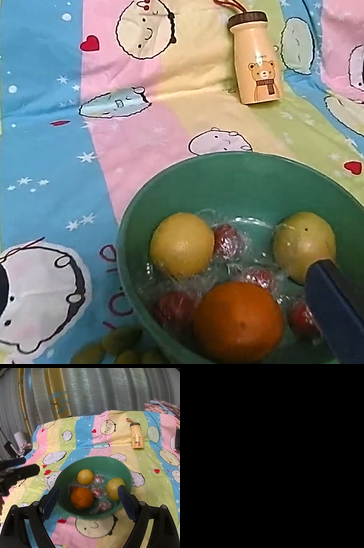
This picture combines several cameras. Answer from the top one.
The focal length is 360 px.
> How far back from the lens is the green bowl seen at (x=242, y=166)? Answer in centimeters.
32.4
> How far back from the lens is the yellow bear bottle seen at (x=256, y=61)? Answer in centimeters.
49.8
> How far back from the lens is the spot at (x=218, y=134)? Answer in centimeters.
46.3
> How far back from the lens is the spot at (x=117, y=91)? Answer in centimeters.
50.3
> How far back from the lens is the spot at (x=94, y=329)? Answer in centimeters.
25.9
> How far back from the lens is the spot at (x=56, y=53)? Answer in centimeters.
44.5
